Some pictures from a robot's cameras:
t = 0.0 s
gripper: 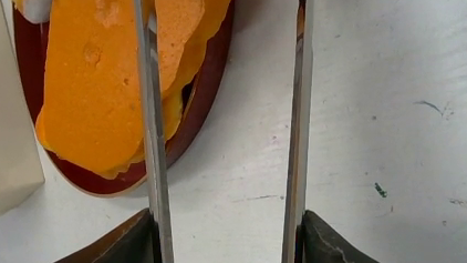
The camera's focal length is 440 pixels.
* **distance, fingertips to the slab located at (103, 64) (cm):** 13
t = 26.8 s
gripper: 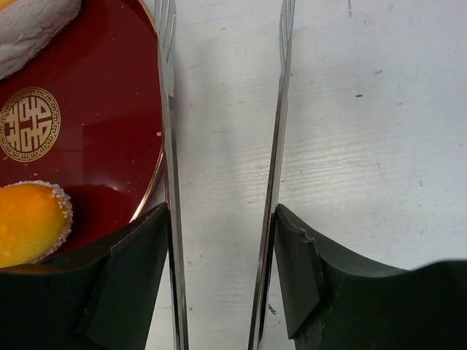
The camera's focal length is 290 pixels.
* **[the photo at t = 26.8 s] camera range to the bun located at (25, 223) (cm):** 19
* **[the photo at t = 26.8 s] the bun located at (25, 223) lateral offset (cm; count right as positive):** -13
